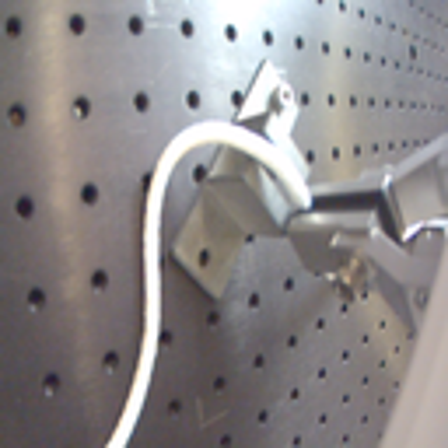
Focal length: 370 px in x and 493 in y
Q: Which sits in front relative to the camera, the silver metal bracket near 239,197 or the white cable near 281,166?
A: white cable
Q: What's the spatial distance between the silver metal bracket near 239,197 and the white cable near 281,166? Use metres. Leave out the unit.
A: 0.026
